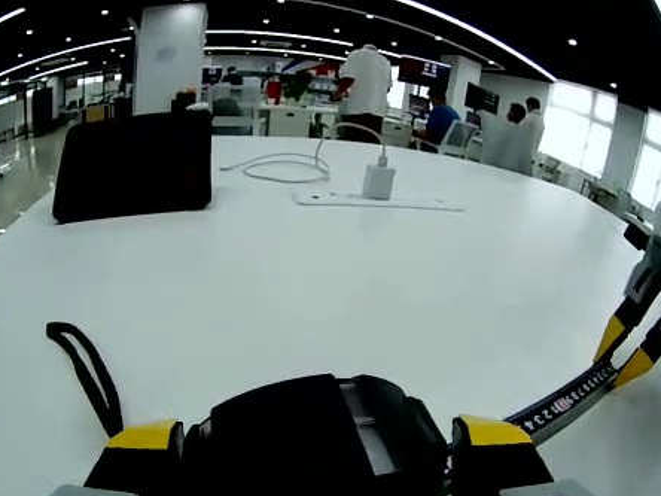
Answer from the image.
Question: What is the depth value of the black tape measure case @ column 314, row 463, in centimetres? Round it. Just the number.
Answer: 6

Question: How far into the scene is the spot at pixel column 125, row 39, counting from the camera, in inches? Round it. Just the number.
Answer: 151

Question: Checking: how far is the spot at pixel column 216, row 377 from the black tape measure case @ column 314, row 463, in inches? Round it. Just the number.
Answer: 5

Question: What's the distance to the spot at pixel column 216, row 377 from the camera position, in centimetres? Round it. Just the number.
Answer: 17

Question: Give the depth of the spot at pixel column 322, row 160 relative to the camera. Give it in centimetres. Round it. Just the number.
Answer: 70

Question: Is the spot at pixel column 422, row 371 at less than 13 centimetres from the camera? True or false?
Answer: false

